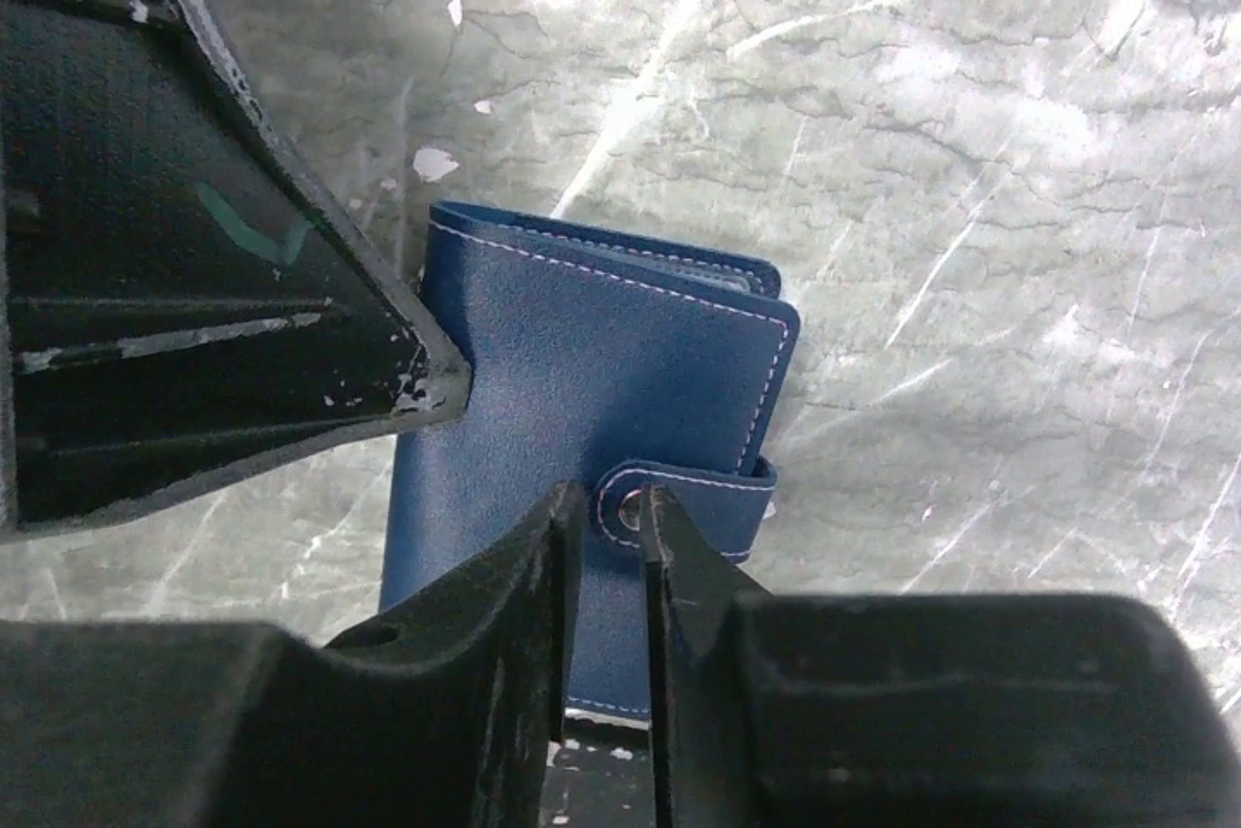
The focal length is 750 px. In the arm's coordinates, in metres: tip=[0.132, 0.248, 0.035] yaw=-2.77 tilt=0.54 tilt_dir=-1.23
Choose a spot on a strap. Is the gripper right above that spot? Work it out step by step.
Strap: pixel (724, 499)
Going straight down, the gripper lands at: (611, 490)
Error right in the image ≈ 0.024 m
Error up in the image ≈ -0.004 m
Image right, in the arm's axes = (cos(yaw), sin(yaw)) = (cos(-2.77), sin(-2.77)) = (-0.932, -0.363)
Image up, in the arm's axes = (-sin(yaw), cos(yaw)) = (0.363, -0.932)
Move = error right × image right + error up × image up = 0.024 × (-0.932, -0.363) + (-0.004) × (0.363, -0.932) = (-0.024, -0.005) m
Goal = tip + move = (0.132, 0.248) + (-0.024, -0.005) = (0.108, 0.243) m
Distance to move = √((-0.024)² + (-0.005)²) = 0.025 m
Lined up (within 0.02 m)? 0.025 ≥ 0.02, so no
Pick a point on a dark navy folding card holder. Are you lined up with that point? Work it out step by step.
Dark navy folding card holder: pixel (623, 332)
Going straight down, the gripper lands at: (611, 490)
Error right in the image ≈ 0.003 m
Error up in the image ≈ 0.032 m
Image right, in the arm's axes = (cos(yaw), sin(yaw)) = (cos(-2.77), sin(-2.77)) = (-0.932, -0.363)
Image up, in the arm's axes = (-sin(yaw), cos(yaw)) = (0.363, -0.932)
Move = error right × image right + error up × image up = 0.003 × (-0.932, -0.363) + 0.032 × (0.363, -0.932) = (0.009, -0.031) m
Goal = tip + move = (0.132, 0.248) + (0.009, -0.031) = (0.141, 0.217) m
Distance to move = √(0.009² + (-0.031)²) = 0.032 m
Lined up (within 0.02 m)? 0.032 ≥ 0.02, so no
